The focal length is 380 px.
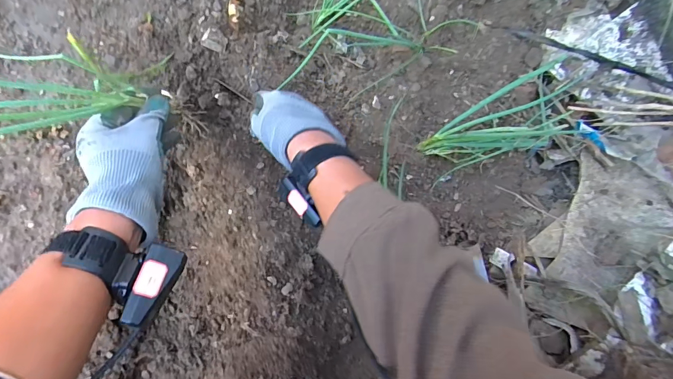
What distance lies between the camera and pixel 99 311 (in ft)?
0.972

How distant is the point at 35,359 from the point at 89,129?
0.669 feet

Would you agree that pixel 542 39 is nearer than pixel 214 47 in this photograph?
No

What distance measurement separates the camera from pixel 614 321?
43.5 cm

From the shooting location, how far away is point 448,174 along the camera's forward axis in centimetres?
59.1

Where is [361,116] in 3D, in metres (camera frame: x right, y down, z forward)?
(0.037, -0.107, 0.561)

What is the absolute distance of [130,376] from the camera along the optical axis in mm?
533

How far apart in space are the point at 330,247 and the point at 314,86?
0.968 ft

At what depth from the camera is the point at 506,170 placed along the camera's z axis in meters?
0.587

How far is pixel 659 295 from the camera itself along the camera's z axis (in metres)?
0.442

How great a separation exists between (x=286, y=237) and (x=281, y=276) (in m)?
0.054

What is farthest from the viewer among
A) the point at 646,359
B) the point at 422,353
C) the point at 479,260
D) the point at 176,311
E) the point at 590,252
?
the point at 176,311

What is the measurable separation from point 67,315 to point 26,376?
0.041 metres

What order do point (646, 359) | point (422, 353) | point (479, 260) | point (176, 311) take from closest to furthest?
point (422, 353)
point (646, 359)
point (479, 260)
point (176, 311)

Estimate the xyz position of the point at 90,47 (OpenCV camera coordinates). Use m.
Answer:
(-0.340, -0.196, 0.523)

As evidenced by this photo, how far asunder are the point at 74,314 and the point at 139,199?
0.106 metres

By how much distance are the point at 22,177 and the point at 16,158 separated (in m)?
0.028

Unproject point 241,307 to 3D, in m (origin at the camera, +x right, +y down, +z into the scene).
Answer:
(-0.135, 0.168, 0.538)

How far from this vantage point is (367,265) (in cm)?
31.4

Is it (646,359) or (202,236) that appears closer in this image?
(646,359)

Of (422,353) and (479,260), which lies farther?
(479,260)

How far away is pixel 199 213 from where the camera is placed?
1.788 ft

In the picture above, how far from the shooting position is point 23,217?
51.5 centimetres
